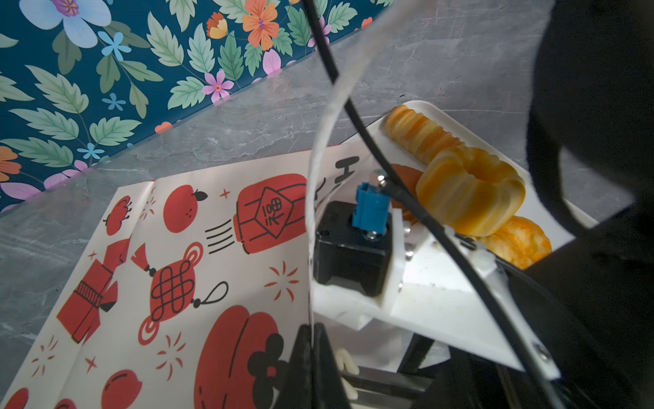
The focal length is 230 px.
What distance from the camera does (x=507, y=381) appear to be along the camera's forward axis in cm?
8.5

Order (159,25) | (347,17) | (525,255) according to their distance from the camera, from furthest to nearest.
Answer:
1. (347,17)
2. (159,25)
3. (525,255)

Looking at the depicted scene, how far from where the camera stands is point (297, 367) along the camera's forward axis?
7.2 centimetres

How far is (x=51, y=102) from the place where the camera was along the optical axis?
1.132 ft

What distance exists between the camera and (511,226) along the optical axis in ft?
0.77

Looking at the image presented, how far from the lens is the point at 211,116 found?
43.1 centimetres

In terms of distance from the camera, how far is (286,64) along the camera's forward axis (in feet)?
1.65

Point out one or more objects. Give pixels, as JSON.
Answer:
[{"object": "paper bag", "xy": [184, 269]}]

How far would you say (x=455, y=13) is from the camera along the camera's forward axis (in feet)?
1.62

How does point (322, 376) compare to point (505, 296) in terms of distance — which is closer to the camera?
point (322, 376)

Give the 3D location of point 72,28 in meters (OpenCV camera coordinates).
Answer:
(-0.327, -0.228, 0.310)

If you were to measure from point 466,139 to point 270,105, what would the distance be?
33.3 centimetres

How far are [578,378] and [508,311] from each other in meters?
0.02

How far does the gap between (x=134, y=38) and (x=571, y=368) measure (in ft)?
1.77

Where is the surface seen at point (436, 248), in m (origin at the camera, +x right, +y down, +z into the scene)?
(0.049, 0.015, 0.091)

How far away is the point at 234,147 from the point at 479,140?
0.38m

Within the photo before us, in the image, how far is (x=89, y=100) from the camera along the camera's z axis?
1.208 ft

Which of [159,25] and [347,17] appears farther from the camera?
[347,17]
